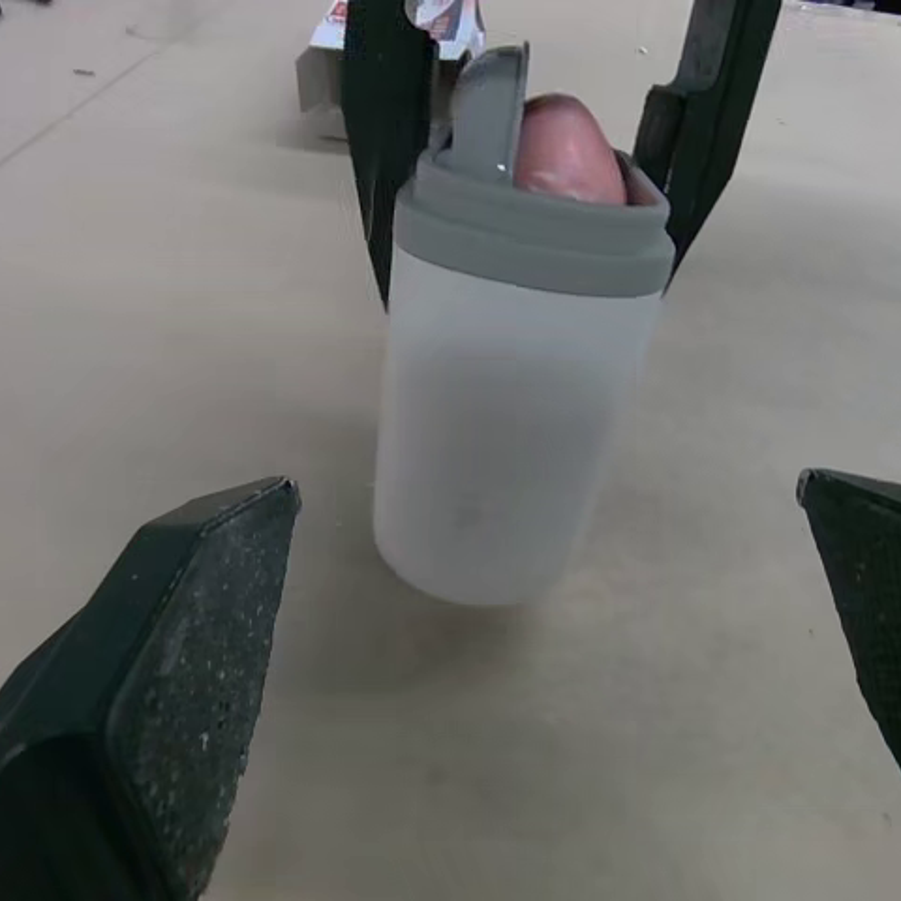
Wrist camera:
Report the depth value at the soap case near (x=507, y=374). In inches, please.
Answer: Close to 4.6in.
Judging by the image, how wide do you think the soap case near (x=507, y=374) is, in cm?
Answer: Roughly 4.4cm.
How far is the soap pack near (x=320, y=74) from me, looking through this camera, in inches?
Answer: About 11.1in from the camera.
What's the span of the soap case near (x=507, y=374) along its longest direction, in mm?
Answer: It's about 93mm long.
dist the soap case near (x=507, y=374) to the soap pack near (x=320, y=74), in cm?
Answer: Somewhere around 22.4cm.
